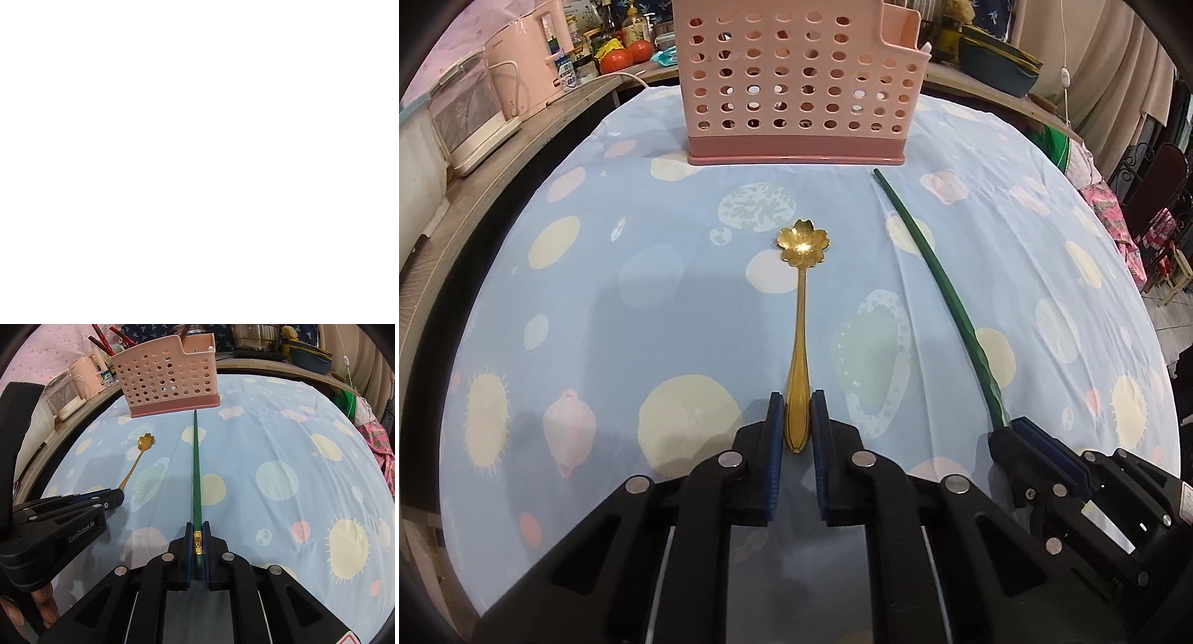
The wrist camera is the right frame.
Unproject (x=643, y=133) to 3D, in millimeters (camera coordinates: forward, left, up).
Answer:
(246, 161, 198)

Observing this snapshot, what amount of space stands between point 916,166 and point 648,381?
0.836ft

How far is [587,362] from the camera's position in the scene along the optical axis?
0.13m

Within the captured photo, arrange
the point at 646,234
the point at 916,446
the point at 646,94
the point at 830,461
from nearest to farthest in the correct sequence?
the point at 830,461
the point at 916,446
the point at 646,234
the point at 646,94

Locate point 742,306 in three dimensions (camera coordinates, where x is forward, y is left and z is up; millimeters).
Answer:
(151, 27, 8)

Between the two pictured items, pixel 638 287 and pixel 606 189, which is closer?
pixel 638 287

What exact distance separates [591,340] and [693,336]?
2.39 inches

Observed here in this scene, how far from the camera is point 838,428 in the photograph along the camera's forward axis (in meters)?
0.10

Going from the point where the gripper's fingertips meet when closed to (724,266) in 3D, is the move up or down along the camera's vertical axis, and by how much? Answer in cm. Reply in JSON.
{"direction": "up", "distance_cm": 6.5}

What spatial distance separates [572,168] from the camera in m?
0.22

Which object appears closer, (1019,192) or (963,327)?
(963,327)

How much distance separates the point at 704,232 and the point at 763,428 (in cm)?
12.8

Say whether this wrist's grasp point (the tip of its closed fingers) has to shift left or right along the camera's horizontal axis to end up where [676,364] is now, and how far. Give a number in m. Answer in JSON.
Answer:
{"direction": "left", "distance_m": 0.056}

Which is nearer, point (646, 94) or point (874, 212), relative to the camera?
point (874, 212)

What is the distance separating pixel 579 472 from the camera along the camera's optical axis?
103 mm

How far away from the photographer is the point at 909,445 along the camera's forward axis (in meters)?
0.12

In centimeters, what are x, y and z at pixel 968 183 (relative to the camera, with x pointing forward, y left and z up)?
(21.8, -15.0, 12.1)

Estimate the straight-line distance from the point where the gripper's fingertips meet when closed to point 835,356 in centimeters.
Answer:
2.7

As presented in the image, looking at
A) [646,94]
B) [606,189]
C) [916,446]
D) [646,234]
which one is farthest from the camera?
[646,94]

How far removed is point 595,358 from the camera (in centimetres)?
13.2

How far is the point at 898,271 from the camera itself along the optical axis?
0.16m

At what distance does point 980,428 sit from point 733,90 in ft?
0.83

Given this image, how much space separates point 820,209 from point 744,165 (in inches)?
3.08

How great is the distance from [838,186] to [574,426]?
0.724 ft

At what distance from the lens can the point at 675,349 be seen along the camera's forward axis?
138 millimetres

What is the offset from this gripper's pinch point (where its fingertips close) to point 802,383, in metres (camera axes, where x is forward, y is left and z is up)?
(0.001, -0.003, 0.008)

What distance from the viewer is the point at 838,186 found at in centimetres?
20.0
